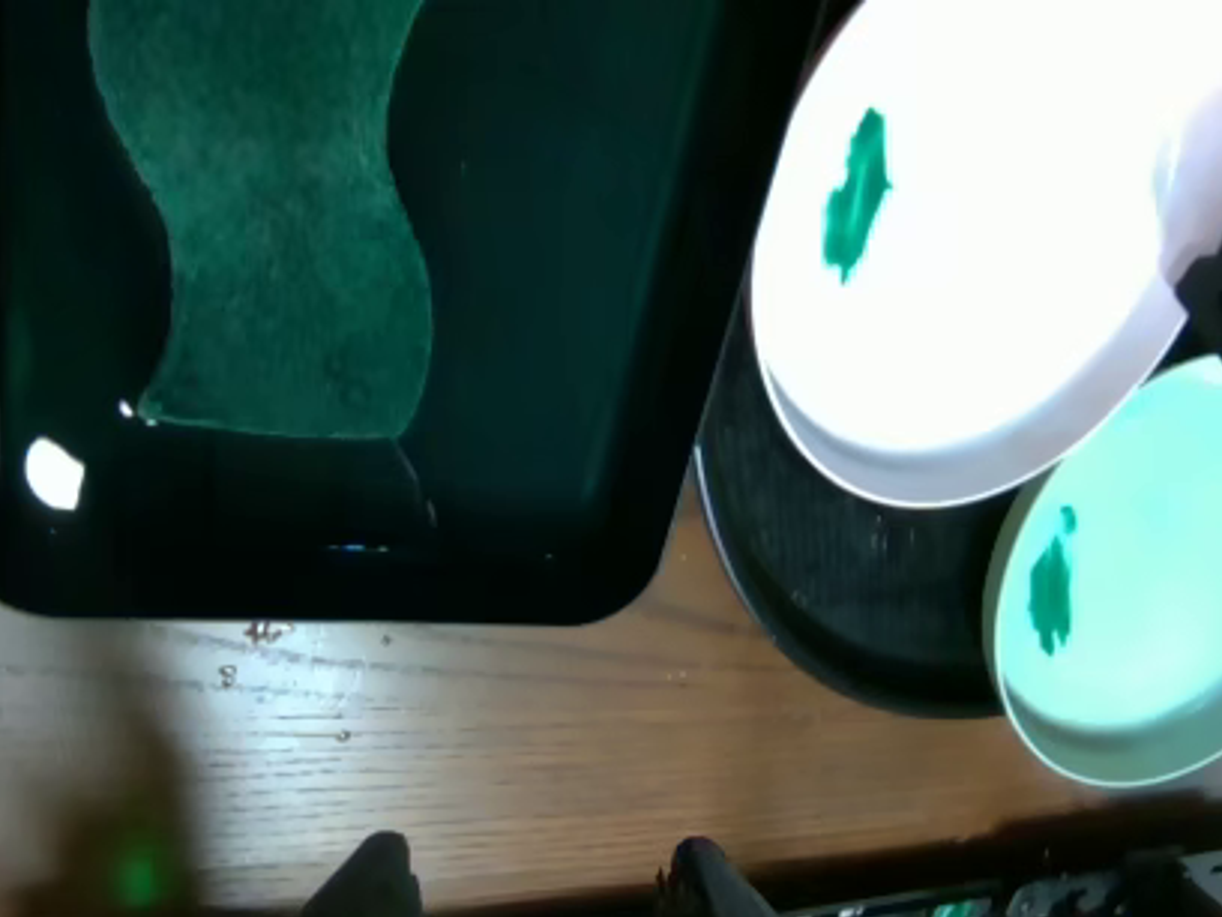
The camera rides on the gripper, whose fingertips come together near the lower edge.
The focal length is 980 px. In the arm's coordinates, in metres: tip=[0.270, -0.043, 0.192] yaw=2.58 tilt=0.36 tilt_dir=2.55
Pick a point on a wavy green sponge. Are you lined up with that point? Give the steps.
Wavy green sponge: pixel (280, 244)
Spot straight below the gripper: (295, 380)
Gap right in the image: about 0.001 m
Gap up in the image: about 0.032 m
Image right, in the arm's axes = (cos(yaw), sin(yaw)) = (cos(2.58), sin(2.58)) = (-0.846, 0.533)
Image up, in the arm's axes = (-sin(yaw), cos(yaw)) = (-0.533, -0.846)
Move = gap right * image right + gap up * image up = 0.001 * (-0.846, 0.533) + 0.032 * (-0.533, -0.846) = (-0.018, -0.027) m
Goal = tip + move = (0.270, -0.043) + (-0.018, -0.027) = (0.252, -0.070) m
Length of the move = sqrt((-0.018)^2 + (-0.027)^2) = 0.032 m
Lined up (within 0.02 m)? 0.032 >= 0.02, so no
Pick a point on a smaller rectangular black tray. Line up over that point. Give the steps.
Smaller rectangular black tray: pixel (25, 301)
Spot straight below the gripper: (295, 380)
Gap right in the image: about -0.059 m
Gap up in the image: about 0.018 m
Image right, in the arm's axes = (cos(yaw), sin(yaw)) = (cos(2.58), sin(2.58)) = (-0.846, 0.533)
Image up, in the arm's axes = (-sin(yaw), cos(yaw)) = (-0.533, -0.846)
Move = gap right * image right + gap up * image up = -0.059 * (-0.846, 0.533) + 0.018 * (-0.533, -0.846) = (0.040, -0.047) m
Goal = tip + move = (0.270, -0.043) + (0.040, -0.047) = (0.310, -0.090) m
Length of the move = sqrt(0.040^2 + (-0.047)^2) = 0.062 m
Lined up before the move (within 0.02 m)? 0.062 >= 0.02, so no
